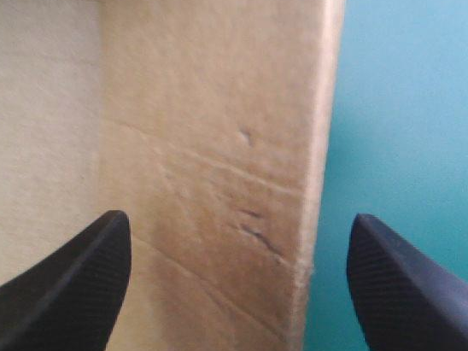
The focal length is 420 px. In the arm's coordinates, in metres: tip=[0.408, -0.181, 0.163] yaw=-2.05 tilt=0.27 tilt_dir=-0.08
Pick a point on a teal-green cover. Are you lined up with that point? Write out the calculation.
Teal-green cover: at (409, 163)
Going straight down, the gripper lands at: (255, 177)
Offset right in the image ≈ 0.071 m
Offset up in the image ≈ 0.010 m
Image right, in the arm's axes = (cos(yaw), sin(yaw)) = (cos(-2.05), sin(-2.05)) = (-0.461, -0.887)
Image up, in the arm's axes = (-sin(yaw), cos(yaw)) = (0.887, -0.461)
Move = offset right × image right + offset up × image up = 0.071 × (-0.461, -0.887) + 0.010 × (0.887, -0.461) = (-0.024, -0.068) m
Target = tip + move = (0.408, -0.181) + (-0.024, -0.068) = (0.384, -0.249) m
Length of the move = √((-0.024)² + (-0.068)²) = 0.072 m
Lined up (within 0.02 m)? 0.072 ≥ 0.02, so no
